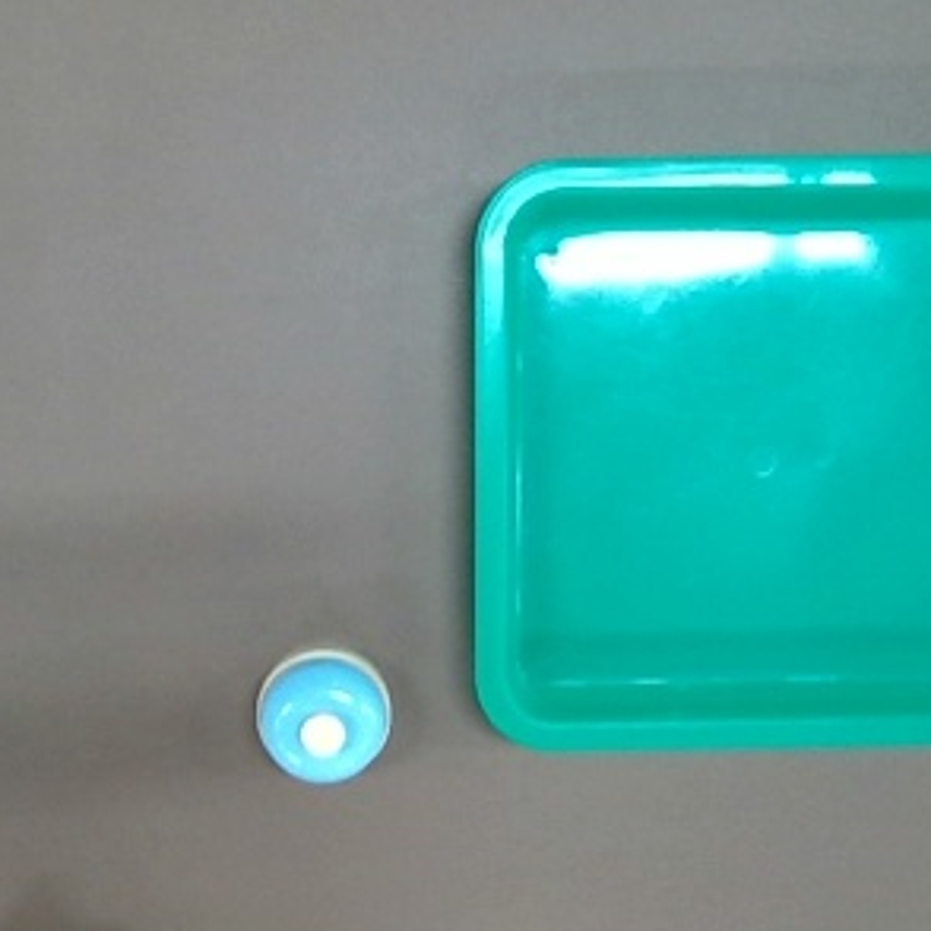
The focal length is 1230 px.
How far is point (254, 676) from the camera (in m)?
0.592
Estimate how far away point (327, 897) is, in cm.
61.3
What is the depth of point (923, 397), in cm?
56.4
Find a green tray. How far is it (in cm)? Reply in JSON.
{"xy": [850, 432], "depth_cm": 56.7}
